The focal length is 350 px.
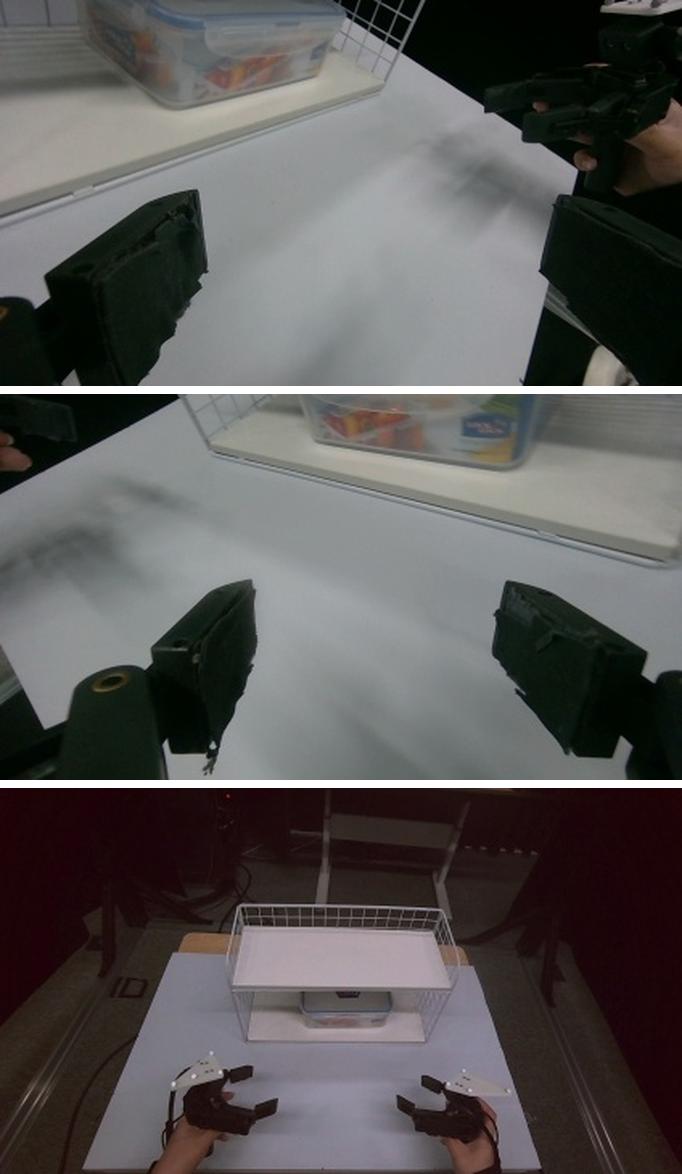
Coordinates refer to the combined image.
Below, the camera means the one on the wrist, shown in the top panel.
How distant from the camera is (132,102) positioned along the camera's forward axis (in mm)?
237

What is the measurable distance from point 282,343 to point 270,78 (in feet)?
0.723

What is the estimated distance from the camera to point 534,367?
23.5 centimetres

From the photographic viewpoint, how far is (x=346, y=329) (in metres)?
0.189

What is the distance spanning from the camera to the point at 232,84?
0.884ft

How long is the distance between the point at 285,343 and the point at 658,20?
1.138 ft

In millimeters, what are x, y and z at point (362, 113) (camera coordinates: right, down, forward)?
(23, -86, 378)

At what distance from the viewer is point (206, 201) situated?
0.216 metres

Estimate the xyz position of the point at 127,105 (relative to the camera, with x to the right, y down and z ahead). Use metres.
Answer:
(-0.143, -0.059, 0.233)

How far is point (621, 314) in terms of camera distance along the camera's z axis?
69 millimetres

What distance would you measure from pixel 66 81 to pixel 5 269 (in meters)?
0.136

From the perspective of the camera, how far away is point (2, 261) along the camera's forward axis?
0.152m

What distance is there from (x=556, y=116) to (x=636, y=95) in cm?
6.7

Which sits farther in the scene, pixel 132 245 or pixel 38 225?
pixel 38 225

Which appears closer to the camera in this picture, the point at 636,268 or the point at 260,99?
the point at 636,268

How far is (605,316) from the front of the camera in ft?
0.237

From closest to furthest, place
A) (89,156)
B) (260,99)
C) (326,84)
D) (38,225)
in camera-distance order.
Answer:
(38,225)
(89,156)
(260,99)
(326,84)
